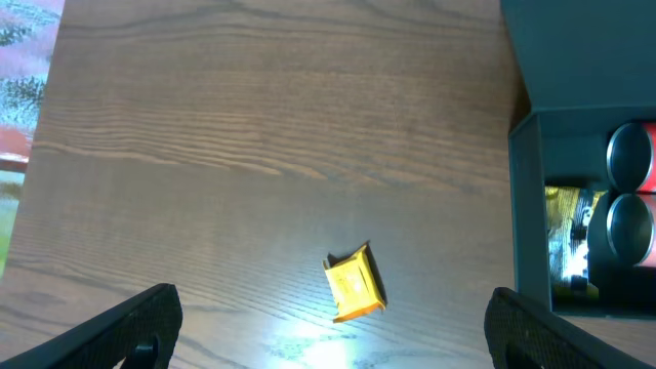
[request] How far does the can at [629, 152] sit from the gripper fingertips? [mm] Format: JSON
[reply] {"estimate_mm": 374}
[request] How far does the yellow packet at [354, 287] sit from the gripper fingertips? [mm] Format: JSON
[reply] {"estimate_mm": 291}
